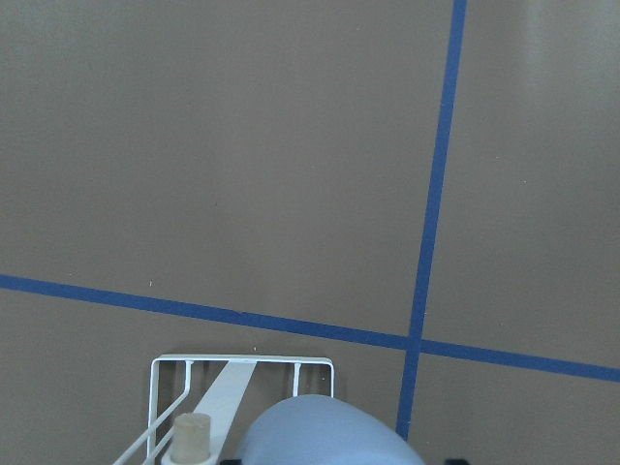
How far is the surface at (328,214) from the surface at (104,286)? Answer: ~18 cm.
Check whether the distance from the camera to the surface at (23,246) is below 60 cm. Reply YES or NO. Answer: YES.
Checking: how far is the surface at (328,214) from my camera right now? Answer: ~34 cm.
